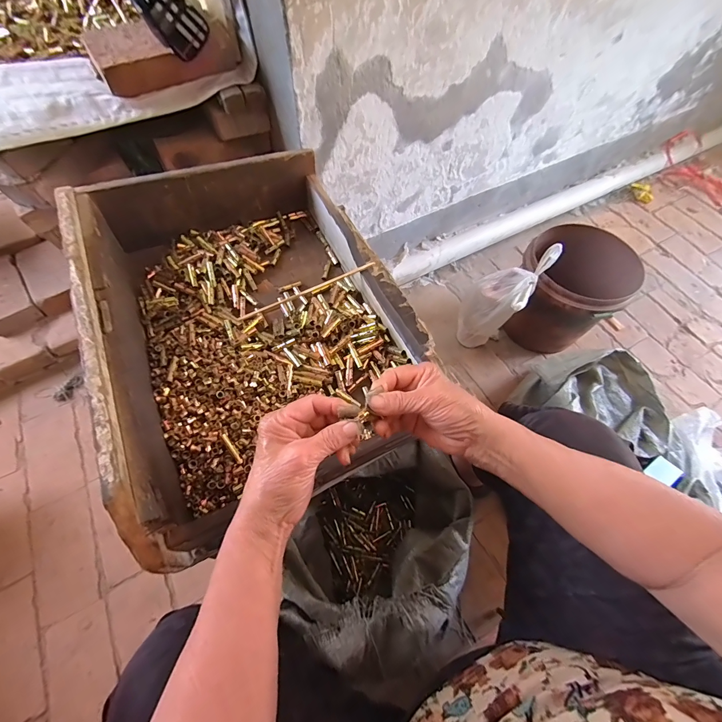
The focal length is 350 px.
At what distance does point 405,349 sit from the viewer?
47.6 centimetres

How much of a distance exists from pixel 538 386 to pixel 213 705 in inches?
30.40

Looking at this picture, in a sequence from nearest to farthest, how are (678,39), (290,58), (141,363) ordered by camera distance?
(141,363) → (290,58) → (678,39)

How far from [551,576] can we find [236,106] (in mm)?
892

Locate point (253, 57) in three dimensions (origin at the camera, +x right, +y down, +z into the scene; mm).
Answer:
(-199, -562, 647)

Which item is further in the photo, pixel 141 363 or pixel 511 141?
pixel 511 141

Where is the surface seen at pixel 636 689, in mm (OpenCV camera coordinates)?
(195, 232, 247)

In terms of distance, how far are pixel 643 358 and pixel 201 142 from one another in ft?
4.179

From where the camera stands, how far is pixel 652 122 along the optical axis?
3.834ft

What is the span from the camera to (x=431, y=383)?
351 mm

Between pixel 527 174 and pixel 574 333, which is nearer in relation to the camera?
pixel 574 333

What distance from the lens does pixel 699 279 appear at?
117.6cm

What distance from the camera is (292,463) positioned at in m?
0.284

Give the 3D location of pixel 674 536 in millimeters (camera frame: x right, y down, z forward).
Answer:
(253, 142, 282)

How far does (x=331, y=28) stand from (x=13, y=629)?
1.156 meters

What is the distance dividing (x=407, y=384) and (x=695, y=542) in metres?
0.259

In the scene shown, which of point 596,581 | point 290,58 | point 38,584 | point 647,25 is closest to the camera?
point 596,581

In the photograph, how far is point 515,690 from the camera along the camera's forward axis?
29.5 centimetres

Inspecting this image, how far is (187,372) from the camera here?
1.441ft

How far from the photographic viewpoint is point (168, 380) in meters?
0.425

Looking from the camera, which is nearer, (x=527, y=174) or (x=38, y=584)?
(x=38, y=584)

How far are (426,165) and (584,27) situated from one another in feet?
1.357

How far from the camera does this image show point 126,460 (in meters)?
0.307
